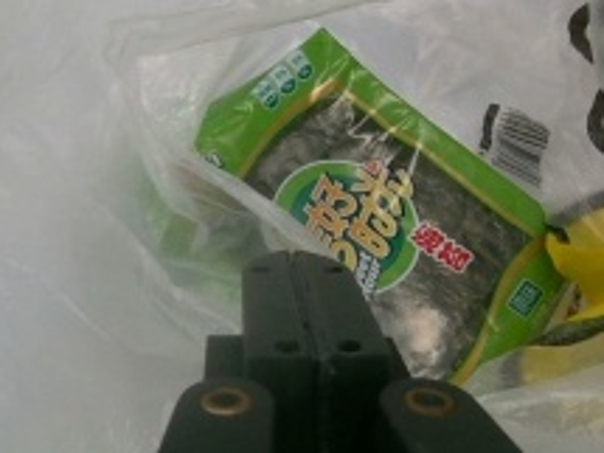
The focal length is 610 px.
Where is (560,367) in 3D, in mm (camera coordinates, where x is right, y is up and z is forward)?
(78, -43, 193)

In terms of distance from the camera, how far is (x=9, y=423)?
0.171m

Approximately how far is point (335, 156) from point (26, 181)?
0.103 metres

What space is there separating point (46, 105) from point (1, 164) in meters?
0.028

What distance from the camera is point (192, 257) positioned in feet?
0.619

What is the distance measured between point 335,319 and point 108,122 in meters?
0.152

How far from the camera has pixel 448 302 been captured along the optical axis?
0.634 ft

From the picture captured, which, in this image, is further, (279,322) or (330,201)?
(330,201)

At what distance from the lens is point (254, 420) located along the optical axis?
6.8cm

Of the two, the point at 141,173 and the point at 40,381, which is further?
the point at 141,173

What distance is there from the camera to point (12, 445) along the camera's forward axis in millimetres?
170

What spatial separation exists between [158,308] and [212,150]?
54 mm

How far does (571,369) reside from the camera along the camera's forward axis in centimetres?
19.3

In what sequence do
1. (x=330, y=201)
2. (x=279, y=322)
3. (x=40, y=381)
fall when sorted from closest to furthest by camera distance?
(x=279, y=322) → (x=40, y=381) → (x=330, y=201)

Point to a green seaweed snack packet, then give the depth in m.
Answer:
(383,215), 0.199 m

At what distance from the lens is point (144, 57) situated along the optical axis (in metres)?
0.224

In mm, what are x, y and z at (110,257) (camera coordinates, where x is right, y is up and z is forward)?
(-60, -10, 187)

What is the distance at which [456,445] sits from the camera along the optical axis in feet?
0.211
